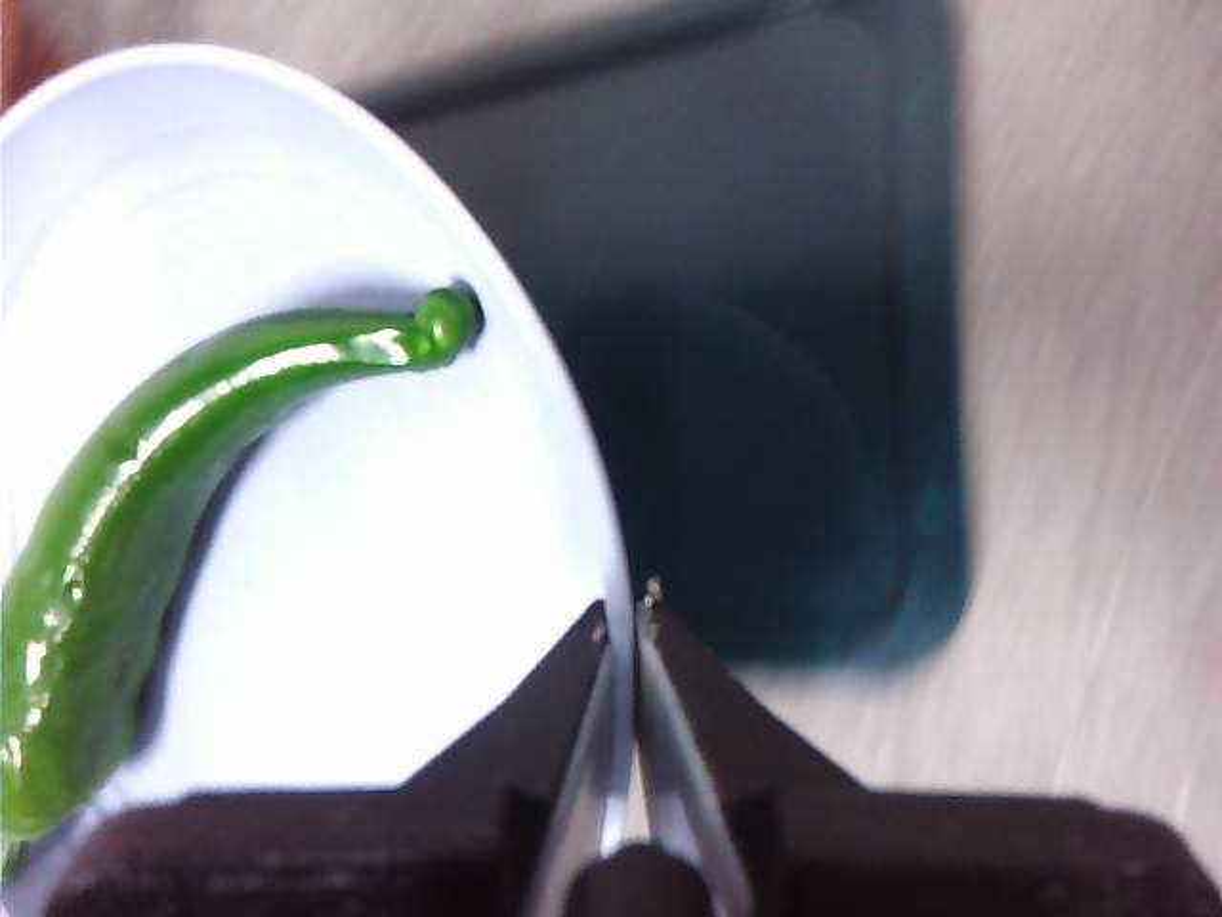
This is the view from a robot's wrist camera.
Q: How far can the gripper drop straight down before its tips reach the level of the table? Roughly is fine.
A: 89 mm
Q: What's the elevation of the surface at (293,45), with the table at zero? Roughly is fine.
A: 0 mm
